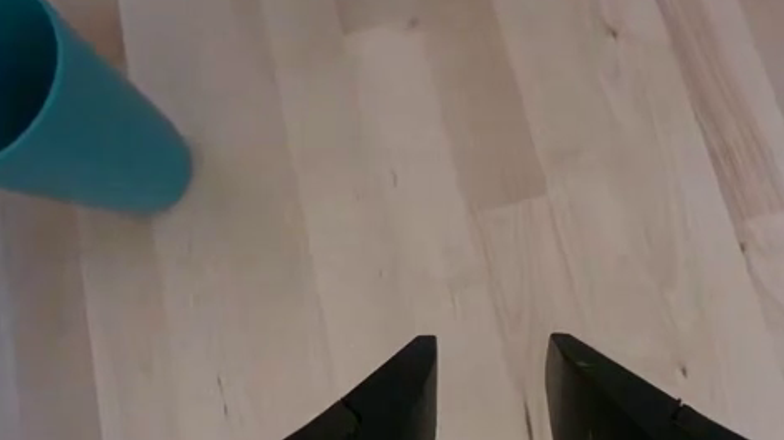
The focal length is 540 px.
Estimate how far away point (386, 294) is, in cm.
30.5
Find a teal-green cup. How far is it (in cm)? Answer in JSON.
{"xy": [70, 120], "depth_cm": 21.4}
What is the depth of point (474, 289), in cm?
30.1
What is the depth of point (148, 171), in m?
0.28
